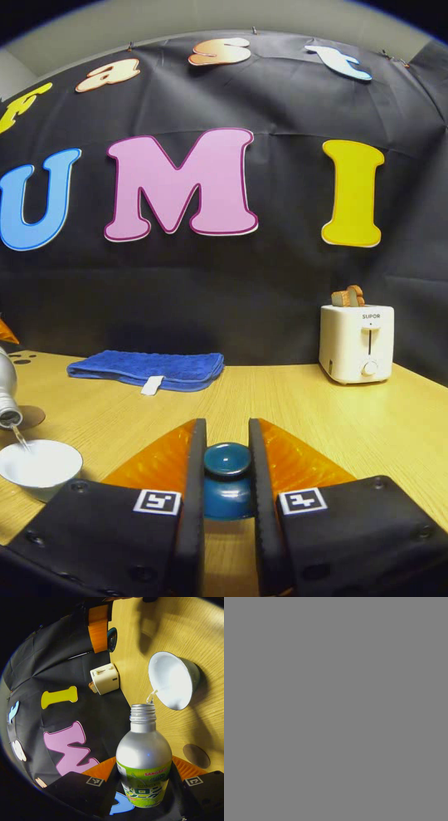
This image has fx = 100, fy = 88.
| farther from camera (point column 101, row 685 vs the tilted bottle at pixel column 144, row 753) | point column 101, row 685 |
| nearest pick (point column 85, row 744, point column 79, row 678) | point column 85, row 744 |
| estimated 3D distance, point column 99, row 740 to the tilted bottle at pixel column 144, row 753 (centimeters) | 49.8 |
